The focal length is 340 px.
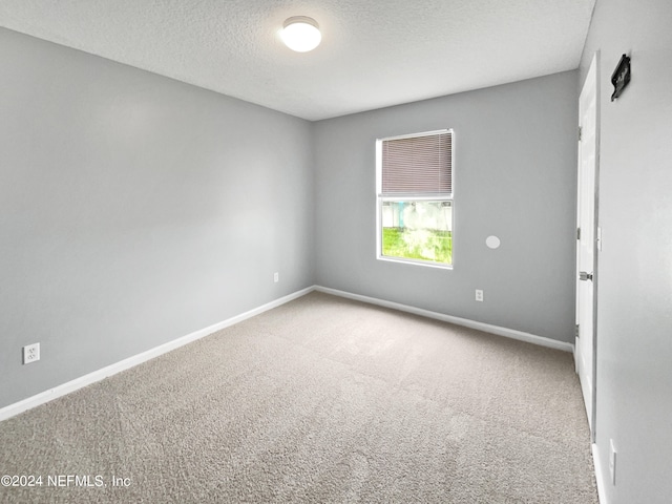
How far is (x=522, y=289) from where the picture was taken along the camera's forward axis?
3.31 m

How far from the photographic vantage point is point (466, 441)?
1.97 meters

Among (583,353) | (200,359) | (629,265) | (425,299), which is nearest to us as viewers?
(629,265)

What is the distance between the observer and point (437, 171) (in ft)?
12.6

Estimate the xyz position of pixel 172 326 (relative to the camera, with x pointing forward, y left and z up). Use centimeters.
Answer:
(324, 154, -70)

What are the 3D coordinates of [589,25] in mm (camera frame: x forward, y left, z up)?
(2188, -1616, 1442)

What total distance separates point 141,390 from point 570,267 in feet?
12.0

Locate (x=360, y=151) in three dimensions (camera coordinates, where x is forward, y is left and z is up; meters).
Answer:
(4.35, -0.31, 1.27)

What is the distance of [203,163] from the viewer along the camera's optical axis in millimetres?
3387

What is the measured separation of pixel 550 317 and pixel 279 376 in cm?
250

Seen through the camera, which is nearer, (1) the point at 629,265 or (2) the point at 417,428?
(1) the point at 629,265

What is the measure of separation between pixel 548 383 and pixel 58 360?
11.8ft

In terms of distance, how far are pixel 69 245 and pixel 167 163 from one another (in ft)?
3.41

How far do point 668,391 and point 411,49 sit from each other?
246 cm

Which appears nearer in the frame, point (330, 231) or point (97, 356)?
point (97, 356)

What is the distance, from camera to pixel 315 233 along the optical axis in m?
4.95

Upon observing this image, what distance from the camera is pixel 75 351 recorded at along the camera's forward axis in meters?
2.57

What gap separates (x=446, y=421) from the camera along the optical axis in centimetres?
215

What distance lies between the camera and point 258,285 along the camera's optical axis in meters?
4.14

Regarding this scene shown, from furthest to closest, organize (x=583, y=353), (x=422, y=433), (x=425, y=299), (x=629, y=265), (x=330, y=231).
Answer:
(x=330, y=231) > (x=425, y=299) > (x=583, y=353) > (x=422, y=433) > (x=629, y=265)

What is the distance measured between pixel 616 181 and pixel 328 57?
2078 mm

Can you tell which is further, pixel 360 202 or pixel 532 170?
pixel 360 202

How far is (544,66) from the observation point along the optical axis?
2820 millimetres
